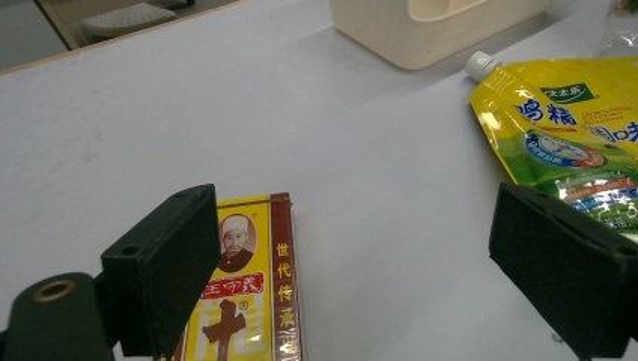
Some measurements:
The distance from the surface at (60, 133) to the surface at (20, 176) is 0.046m.
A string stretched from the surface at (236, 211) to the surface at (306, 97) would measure 0.136m.
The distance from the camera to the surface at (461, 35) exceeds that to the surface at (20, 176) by 0.045m.
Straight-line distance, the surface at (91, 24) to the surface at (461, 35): 1.738m.
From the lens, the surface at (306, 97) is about 0.273m away.
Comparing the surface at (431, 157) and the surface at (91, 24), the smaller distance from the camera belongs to the surface at (431, 157).
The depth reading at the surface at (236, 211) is 0.172m.
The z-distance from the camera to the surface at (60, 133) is 0.260m.
